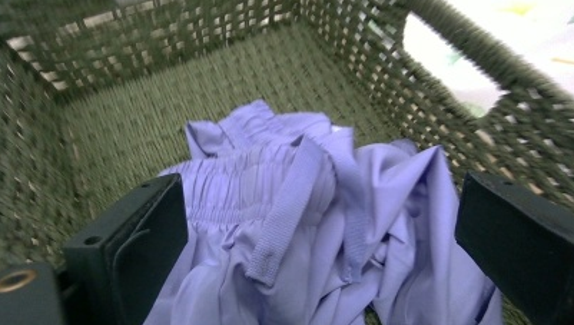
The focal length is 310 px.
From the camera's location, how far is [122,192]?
236 mm

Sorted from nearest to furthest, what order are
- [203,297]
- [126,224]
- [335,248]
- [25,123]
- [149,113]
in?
[126,224], [203,297], [335,248], [25,123], [149,113]

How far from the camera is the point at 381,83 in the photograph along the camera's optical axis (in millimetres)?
257

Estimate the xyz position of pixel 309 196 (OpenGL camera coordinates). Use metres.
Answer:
(0.010, -0.015, -0.140)

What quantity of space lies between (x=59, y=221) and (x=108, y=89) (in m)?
0.144

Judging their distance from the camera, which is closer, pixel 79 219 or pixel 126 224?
pixel 126 224

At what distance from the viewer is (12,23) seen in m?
0.225

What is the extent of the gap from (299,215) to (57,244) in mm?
142

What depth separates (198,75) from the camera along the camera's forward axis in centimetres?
29.4

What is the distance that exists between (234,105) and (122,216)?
0.723ft

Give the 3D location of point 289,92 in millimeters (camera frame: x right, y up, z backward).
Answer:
(3, 64, -285)

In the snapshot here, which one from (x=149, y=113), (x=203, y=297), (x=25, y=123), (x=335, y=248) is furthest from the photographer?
(x=149, y=113)

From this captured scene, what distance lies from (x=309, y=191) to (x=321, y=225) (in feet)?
0.104

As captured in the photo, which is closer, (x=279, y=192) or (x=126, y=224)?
(x=126, y=224)

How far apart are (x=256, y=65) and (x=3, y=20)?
18.8 centimetres

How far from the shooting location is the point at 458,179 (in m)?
0.221

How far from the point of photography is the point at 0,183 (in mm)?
151

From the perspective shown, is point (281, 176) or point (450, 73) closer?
point (281, 176)

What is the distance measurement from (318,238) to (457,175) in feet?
0.422

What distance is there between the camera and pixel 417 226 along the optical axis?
0.168 meters

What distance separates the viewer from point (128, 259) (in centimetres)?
6.2

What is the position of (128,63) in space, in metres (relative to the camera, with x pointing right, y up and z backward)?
(-0.142, 0.088, -0.279)

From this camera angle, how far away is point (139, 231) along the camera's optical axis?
6.7cm
